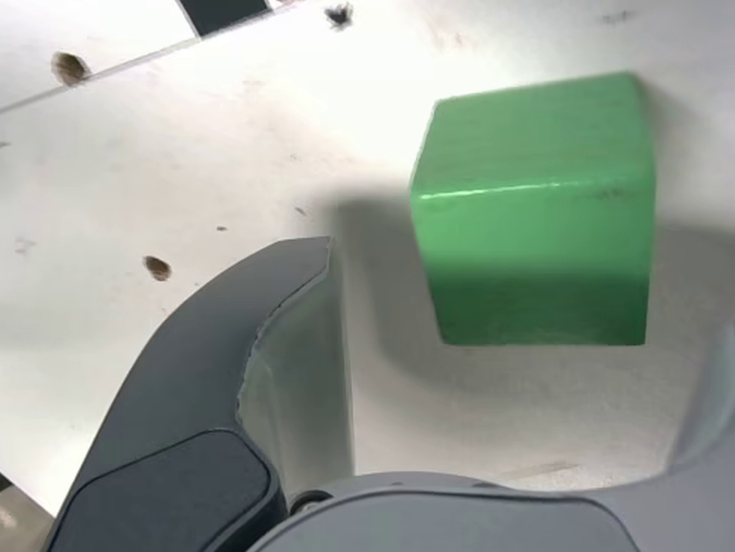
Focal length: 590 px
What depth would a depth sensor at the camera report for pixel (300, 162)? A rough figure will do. It's roughly 15 centimeters from the lens.
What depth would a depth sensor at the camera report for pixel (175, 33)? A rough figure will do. It's roughly 14 centimeters from the lens.
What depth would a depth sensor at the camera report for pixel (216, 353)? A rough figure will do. It's roughly 9 centimeters from the lens.
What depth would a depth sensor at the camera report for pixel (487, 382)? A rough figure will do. It's roughly 19 centimeters from the lens.
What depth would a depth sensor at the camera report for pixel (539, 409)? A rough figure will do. It's roughly 19 centimeters from the lens.
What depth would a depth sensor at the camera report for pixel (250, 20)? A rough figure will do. It's roughly 13 centimeters from the lens.
